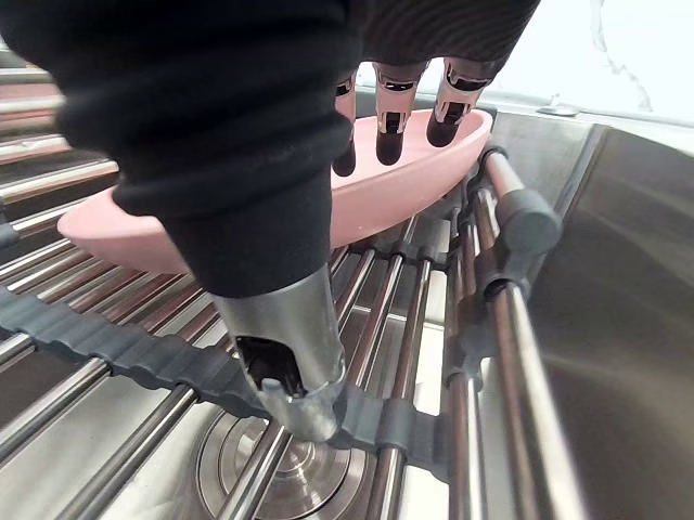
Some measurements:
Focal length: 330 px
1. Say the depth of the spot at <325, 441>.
About 10.2 cm.
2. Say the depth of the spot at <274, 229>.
About 5.1 cm.
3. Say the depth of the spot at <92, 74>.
About 3.8 cm.
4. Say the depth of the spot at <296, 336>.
About 6.5 cm.
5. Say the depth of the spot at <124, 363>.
About 13.6 cm.
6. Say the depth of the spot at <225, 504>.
About 9.6 cm.
